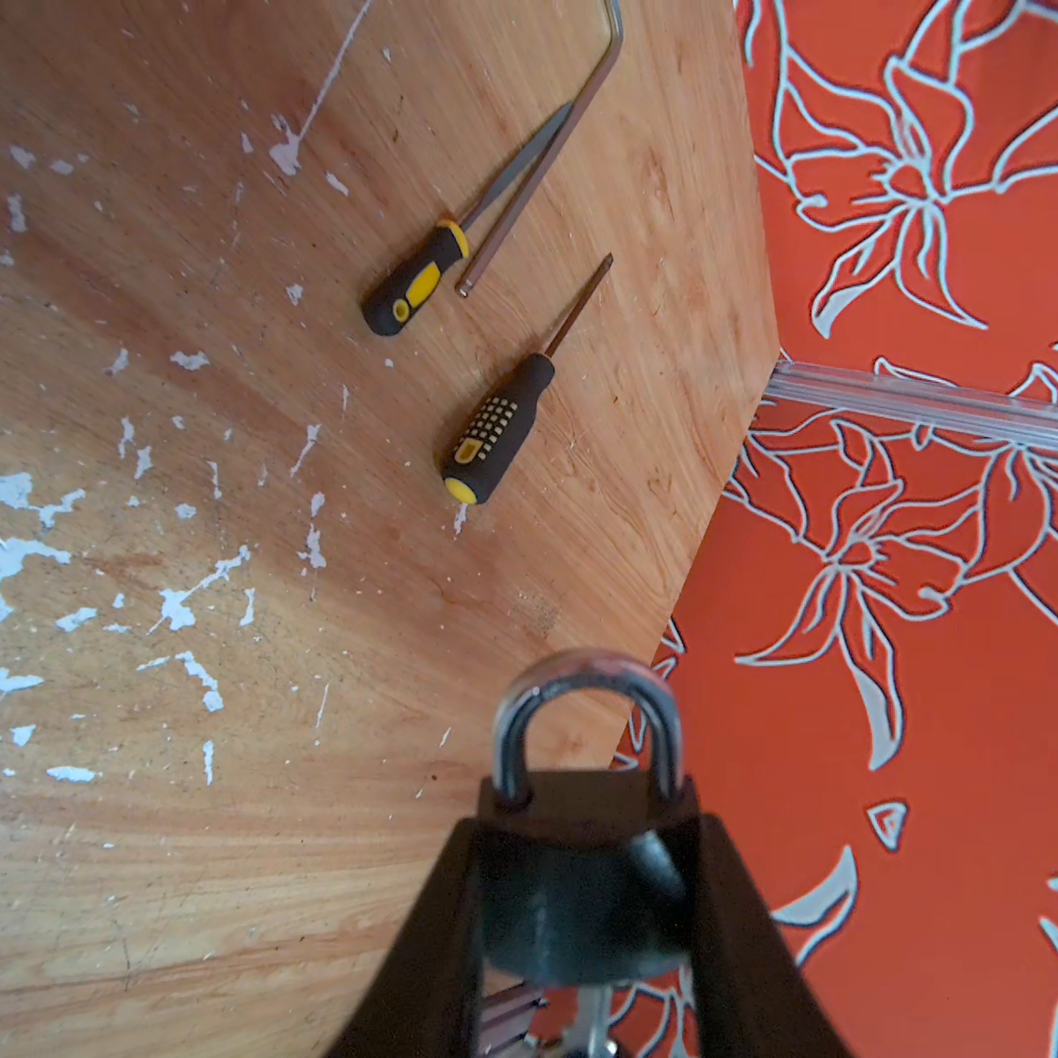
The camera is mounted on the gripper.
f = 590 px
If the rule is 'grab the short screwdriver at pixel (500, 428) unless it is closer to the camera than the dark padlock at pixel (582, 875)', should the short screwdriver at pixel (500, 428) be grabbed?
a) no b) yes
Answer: b) yes
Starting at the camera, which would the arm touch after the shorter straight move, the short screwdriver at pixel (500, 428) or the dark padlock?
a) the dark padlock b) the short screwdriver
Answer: a) the dark padlock
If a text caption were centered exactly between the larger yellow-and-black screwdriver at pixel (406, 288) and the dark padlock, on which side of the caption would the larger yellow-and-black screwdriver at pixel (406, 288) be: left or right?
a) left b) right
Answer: a) left
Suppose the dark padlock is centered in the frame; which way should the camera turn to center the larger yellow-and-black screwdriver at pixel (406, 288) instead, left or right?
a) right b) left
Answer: b) left
